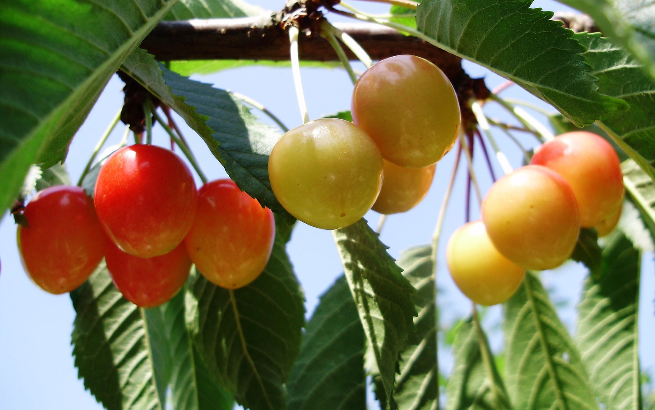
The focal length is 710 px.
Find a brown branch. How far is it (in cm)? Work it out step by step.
Location: (278, 43)
Edges: (147, 38), (458, 59)
Apparent size = sqrt((458 - 147)**2 + (59 - 38)**2) = 312 px
Actual size ~ 6.8 cm
Distance from the camera = focal length * actual size / apparent size = 710 * 6.8 / 312 = 15.5 cm
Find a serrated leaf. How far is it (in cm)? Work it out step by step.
Location: (215, 125)
Edges: (135, 51), (291, 218)
Apparent size = sqrt((291 - 135)**2 + (218 - 51)**2) = 229 px
Actual size ~ 3.8 cm
Distance from the camera = focal length * actual size / apparent size = 710 * 3.8 / 229 = 11.8 cm
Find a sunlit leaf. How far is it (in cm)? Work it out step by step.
Location: (611, 326)
Edges: (611, 407), (616, 231)
Apparent size = sqrt((616 - 611)**2 + (407 - 231)**2) = 176 px
Actual size ~ 4.8 cm
Distance from the camera = focal length * actual size / apparent size = 710 * 4.8 / 176 = 19.4 cm
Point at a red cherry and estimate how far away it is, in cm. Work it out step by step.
Location: (145, 200)
Edges: (135, 145), (157, 255)
Apparent size = sqrt((157 - 135)**2 + (255 - 145)**2) = 112 px
Actual size ~ 1.9 cm
Distance from the camera = focal length * actual size / apparent size = 710 * 1.9 / 112 = 12.0 cm
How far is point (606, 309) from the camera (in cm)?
19.2
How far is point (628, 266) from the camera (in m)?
0.192
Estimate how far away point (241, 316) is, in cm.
15.2
